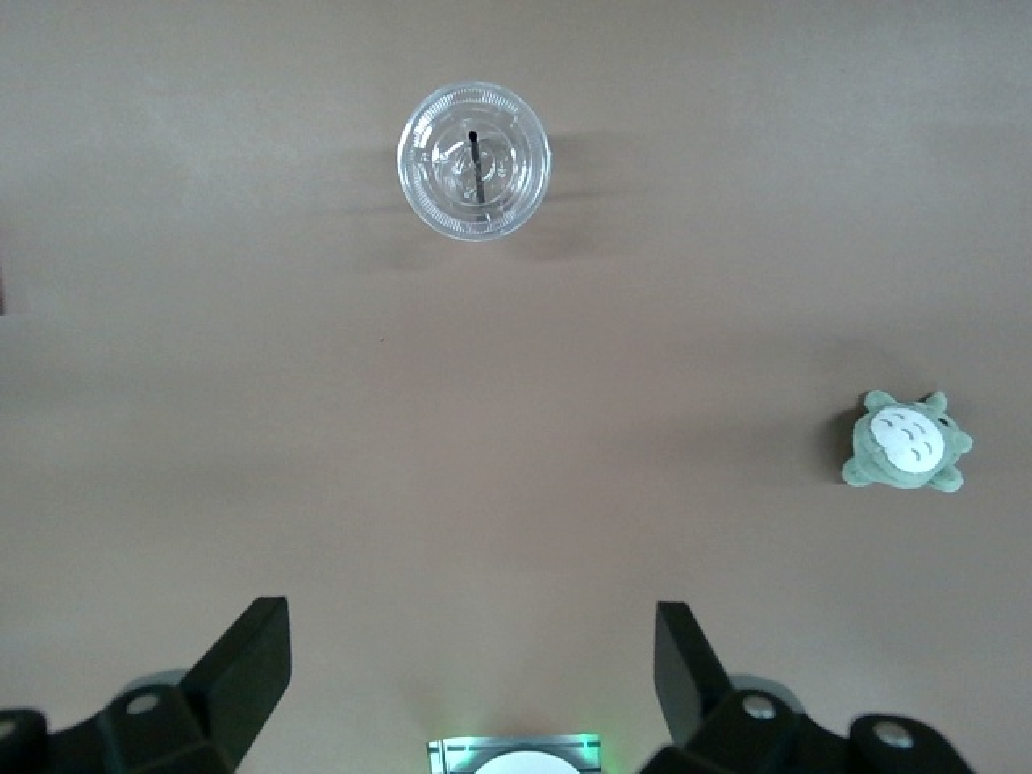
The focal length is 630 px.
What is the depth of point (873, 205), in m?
0.543
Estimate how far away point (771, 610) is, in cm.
65.1
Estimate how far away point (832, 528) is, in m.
0.626
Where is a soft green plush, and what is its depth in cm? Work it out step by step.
Pixel: (908, 447)
Edge pixels: (853, 436), (971, 443)
Span in pixels = √((971 - 853)² + (443 - 436)²) = 118 px
Physical span ≈ 10.5 cm
Depth = focal length · physical span / span in pixels = 630 · 10.5 / 118 = 56.1 cm
